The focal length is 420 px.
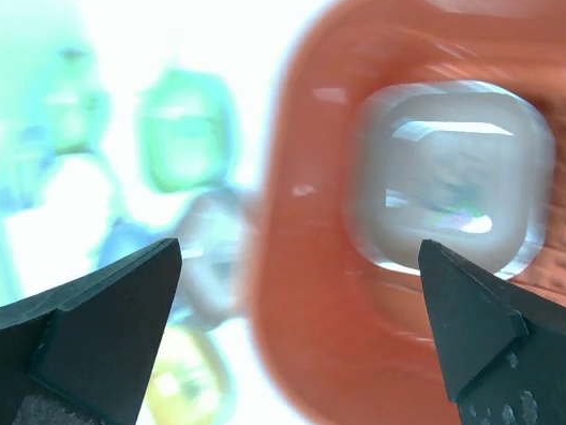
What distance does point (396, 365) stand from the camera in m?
0.339

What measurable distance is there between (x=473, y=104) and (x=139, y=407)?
11.64 inches

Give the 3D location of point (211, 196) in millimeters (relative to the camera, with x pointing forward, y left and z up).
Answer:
(562, 93, 21)

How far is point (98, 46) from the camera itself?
66.0 centimetres

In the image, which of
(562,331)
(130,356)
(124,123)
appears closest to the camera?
(562,331)

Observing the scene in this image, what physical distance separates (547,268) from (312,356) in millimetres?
196

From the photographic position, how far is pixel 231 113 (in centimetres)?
53.9

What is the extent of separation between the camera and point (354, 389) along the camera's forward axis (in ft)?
0.990

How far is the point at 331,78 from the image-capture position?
0.285m

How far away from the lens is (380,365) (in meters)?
0.336

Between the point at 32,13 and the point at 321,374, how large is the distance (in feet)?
1.913

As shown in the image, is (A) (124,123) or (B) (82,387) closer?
(B) (82,387)

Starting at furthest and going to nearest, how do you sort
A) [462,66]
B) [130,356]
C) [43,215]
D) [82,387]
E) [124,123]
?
[43,215] → [124,123] → [462,66] → [130,356] → [82,387]

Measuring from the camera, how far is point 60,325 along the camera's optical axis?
86mm

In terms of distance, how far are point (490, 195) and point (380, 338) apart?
15.5 centimetres

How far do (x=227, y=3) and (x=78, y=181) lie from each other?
1.368ft

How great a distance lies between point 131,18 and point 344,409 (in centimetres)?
59.4

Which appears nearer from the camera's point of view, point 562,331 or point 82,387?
point 562,331

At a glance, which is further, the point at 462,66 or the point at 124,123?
the point at 124,123

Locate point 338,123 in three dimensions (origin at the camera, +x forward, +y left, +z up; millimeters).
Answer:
(313, -42, 67)

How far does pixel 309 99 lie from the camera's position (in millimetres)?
281

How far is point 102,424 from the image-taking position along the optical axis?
10.3cm

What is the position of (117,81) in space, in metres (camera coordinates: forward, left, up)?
(0.680, 0.263, 0.210)
